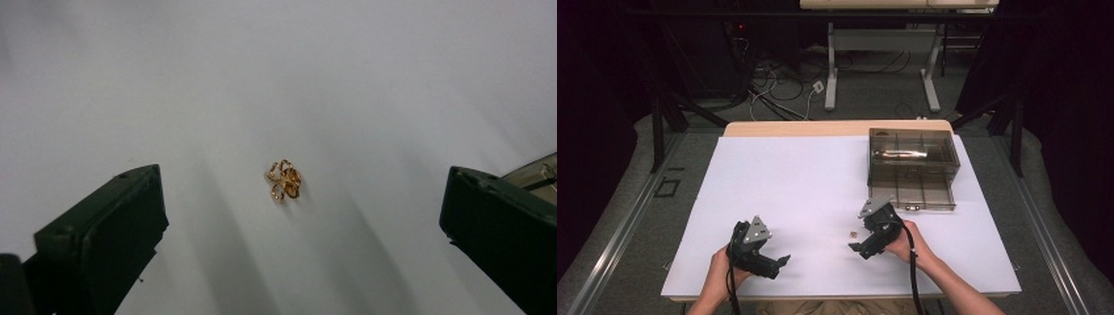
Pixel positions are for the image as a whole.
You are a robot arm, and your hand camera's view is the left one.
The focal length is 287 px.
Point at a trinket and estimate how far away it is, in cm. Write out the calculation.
Pixel: (283, 180)
Endpoints: (279, 163), (290, 197)
Size in pixels = √((290 - 279)² + (197 - 163)²) = 36 px
True size ≈ 1.7 cm
Distance from the camera = focal length · true size / size in pixels = 287 · 1.7 / 36 = 13.6 cm
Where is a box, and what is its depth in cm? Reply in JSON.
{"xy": [535, 173], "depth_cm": 10.6}
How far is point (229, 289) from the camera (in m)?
0.113
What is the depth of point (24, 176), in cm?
12.9
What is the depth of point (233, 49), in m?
0.159
